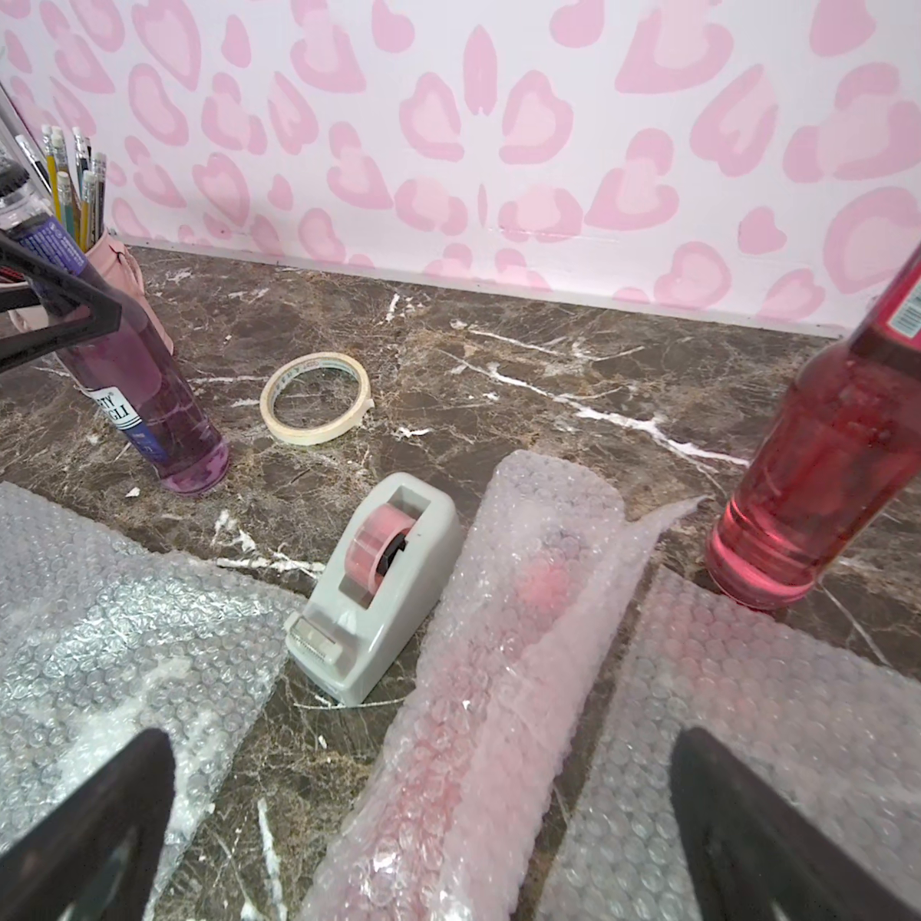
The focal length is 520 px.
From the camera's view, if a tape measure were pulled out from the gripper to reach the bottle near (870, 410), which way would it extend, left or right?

right

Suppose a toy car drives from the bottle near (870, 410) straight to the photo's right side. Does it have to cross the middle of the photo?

no

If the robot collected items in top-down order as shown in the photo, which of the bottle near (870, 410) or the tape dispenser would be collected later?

the tape dispenser

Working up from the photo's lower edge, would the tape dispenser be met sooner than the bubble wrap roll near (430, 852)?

no

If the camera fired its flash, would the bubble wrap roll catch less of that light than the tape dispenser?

no

